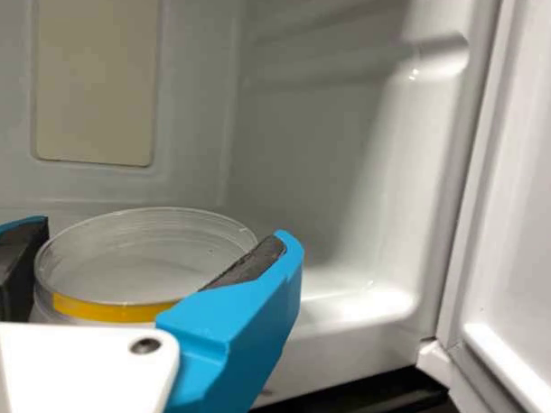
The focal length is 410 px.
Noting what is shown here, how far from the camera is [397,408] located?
0.697 feet

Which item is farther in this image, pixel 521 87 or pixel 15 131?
pixel 15 131

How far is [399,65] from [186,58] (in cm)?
22.1

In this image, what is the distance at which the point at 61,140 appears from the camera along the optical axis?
0.356m

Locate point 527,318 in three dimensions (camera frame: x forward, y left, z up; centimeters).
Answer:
(17.6, -10.7, -4.8)

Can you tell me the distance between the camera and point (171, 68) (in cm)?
37.4

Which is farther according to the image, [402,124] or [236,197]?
[236,197]

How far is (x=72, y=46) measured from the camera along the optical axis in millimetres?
342

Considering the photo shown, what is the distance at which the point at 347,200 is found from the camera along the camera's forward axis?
266mm

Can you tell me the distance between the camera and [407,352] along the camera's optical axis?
219 millimetres

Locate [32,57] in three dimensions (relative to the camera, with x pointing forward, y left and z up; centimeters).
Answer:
(33.5, 20.0, 12.3)

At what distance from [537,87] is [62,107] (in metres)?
0.345

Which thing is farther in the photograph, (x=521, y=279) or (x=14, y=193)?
(x=14, y=193)

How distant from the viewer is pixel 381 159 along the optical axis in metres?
0.239

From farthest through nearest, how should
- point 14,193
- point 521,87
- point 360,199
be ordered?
point 14,193 > point 360,199 > point 521,87

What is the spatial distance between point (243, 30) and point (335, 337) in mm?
302

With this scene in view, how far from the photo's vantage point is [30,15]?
0.327 m

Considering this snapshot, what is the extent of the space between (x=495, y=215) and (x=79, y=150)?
1.083 feet

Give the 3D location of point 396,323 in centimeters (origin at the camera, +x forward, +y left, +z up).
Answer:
(21.4, -6.3, -6.1)

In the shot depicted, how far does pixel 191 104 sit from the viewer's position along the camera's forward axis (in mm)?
388

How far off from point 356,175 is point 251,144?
0.146 meters

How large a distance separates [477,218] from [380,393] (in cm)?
10.2

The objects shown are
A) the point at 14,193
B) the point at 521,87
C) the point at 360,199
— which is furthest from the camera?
the point at 14,193
